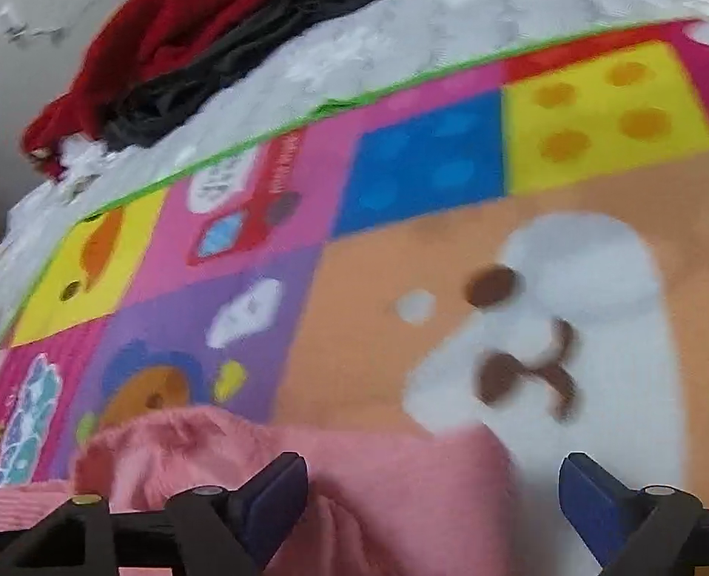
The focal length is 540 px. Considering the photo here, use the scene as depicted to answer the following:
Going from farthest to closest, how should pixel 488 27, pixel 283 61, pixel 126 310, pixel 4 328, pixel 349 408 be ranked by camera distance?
pixel 283 61, pixel 4 328, pixel 488 27, pixel 126 310, pixel 349 408

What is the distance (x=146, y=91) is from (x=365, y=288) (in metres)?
0.611

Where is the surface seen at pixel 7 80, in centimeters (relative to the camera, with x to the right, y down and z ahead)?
(-100.6, -60.3, 127.1)

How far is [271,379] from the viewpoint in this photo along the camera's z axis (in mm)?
242

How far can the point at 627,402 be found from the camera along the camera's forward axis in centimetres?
15.0

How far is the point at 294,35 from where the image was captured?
741 mm

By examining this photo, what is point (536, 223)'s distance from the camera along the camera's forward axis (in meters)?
0.223

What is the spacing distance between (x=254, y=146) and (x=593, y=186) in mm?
290

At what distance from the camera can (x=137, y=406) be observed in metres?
0.288

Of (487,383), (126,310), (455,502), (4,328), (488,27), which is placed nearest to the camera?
(455,502)

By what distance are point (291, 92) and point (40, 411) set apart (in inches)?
15.23

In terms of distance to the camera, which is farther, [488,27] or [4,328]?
[4,328]

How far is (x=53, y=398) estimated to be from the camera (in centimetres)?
36.1

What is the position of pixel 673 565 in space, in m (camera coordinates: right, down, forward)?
(0.043, 0.038, 0.060)

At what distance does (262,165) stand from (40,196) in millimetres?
888

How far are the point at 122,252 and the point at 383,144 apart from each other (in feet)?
0.866

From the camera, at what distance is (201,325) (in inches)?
12.06

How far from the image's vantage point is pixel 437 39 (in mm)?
464

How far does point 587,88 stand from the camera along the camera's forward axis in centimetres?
26.0

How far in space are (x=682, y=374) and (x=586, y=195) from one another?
0.098m

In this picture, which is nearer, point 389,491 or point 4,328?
point 389,491

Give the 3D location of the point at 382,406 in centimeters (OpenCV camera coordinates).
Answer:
(1.0, 4.3, 19.9)

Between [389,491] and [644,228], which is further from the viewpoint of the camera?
[644,228]
